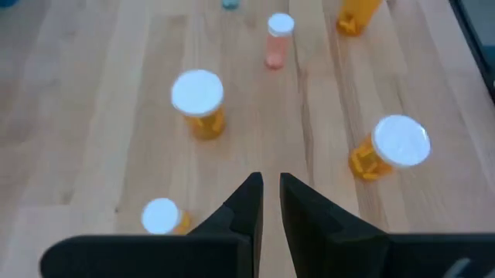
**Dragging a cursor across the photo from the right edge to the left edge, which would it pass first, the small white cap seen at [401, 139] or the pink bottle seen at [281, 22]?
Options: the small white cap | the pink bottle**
the small white cap

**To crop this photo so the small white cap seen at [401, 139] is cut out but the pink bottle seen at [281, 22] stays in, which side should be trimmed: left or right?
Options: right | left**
right

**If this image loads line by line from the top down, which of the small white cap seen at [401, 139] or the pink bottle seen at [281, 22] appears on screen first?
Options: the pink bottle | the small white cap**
the pink bottle

